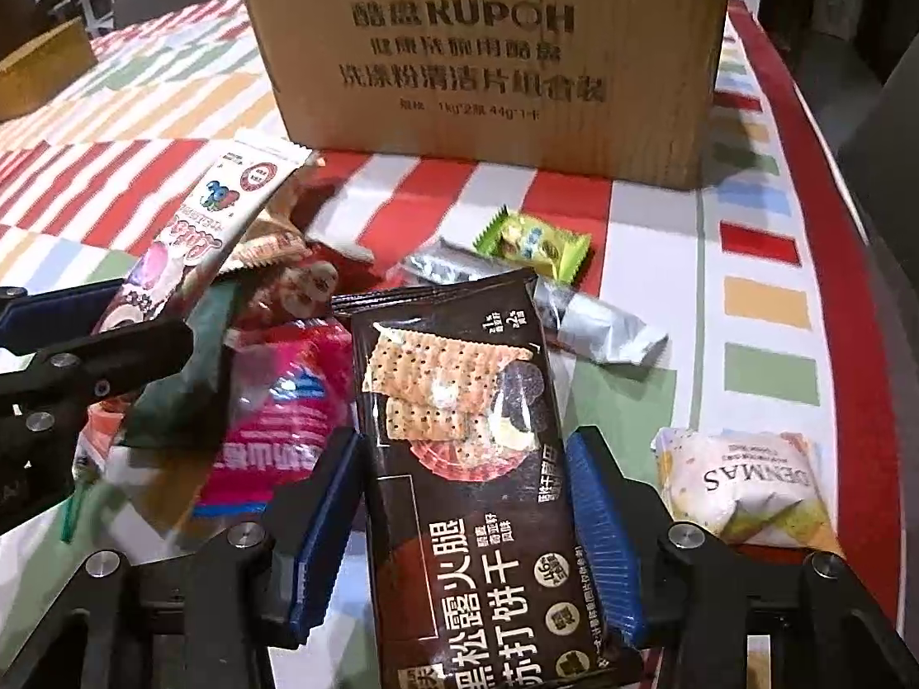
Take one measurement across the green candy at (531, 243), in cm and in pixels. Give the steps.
Real span ≈ 4.6 cm
Opposite edges: (484, 227), (587, 264)
Span in pixels = √((587 − 484)² + (264 − 227)²) = 109 px
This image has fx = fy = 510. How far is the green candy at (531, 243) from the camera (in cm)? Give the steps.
Distance = focal length × real span ÷ span in pixels = 510 × 4.6 ÷ 109 = 21.5 cm
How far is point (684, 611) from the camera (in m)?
0.06
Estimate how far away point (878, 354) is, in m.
0.16
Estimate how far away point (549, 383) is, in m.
0.13
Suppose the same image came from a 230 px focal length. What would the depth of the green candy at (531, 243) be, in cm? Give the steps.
Distance = focal length × real span ÷ span in pixels = 230 × 4.6 ÷ 109 = 9.7 cm
